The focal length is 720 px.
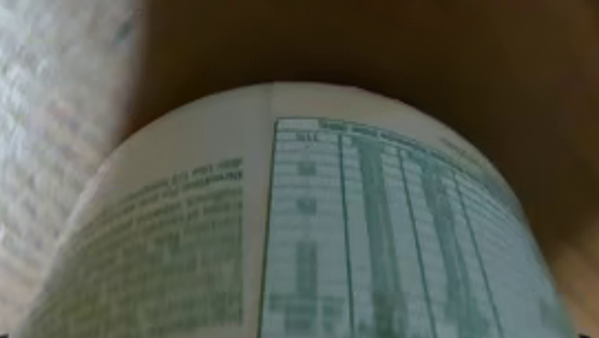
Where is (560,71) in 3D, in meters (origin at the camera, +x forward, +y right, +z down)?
(0.104, 0.037, -0.014)

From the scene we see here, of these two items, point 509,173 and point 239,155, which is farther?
point 509,173

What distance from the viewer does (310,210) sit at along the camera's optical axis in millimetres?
79

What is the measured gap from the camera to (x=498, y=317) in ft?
0.249

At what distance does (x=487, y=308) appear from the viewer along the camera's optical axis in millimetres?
76

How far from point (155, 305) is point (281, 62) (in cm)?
4.1

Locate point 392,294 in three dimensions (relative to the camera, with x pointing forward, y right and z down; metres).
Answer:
(0.072, 0.009, 0.012)

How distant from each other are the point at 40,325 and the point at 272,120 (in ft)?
0.120

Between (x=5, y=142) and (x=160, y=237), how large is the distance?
0.036 metres

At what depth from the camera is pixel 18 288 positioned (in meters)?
0.116

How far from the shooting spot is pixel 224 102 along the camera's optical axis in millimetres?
96

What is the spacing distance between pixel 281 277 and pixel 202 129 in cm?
2.9

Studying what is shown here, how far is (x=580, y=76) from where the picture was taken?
104 mm

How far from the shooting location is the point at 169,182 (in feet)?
0.284

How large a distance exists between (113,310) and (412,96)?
0.172 feet

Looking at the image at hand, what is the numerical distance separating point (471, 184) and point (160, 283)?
0.043 m

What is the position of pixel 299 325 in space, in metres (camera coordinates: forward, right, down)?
(0.067, 0.000, 0.014)

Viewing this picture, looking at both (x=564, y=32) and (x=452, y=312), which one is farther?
(x=564, y=32)

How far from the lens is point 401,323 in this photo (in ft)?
0.228

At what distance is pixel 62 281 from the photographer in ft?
0.275
